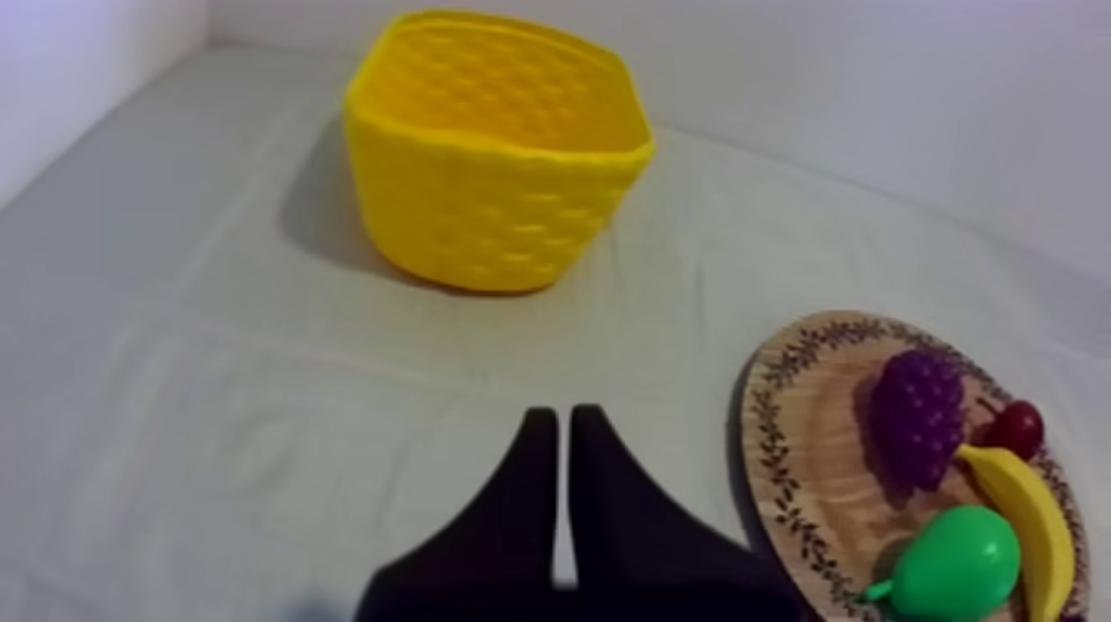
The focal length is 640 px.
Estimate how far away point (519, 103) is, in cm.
54.1
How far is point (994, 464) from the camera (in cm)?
37.3
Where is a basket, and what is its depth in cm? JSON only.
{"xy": [495, 146], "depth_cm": 33.4}
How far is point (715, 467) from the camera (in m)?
0.363
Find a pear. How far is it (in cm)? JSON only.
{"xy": [958, 564], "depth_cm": 27.4}
